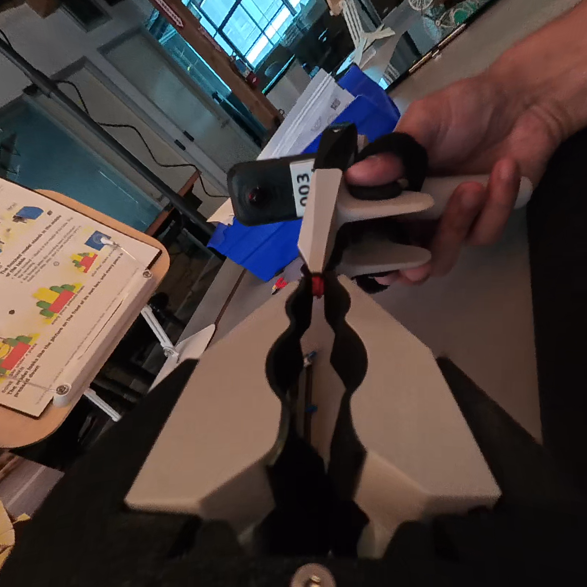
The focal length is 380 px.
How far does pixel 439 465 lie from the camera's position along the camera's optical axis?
6.6cm

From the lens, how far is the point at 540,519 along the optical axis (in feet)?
0.183

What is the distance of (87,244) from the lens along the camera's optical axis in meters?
0.586

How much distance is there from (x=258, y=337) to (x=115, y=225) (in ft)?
1.921

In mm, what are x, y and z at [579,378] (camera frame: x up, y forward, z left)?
(-36, 148, -120)

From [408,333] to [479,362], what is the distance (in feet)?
0.455

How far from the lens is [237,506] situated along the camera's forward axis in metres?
0.064

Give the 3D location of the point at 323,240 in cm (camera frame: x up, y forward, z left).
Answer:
(2.0, 15.6, -1.3)

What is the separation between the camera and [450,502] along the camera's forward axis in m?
0.059

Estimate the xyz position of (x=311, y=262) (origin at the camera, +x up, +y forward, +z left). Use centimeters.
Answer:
(1.1, 15.1, -0.8)

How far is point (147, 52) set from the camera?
5.460 metres

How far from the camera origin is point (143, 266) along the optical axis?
0.590 metres

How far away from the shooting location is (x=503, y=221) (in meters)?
0.216

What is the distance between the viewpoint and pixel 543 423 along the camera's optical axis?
15.2cm
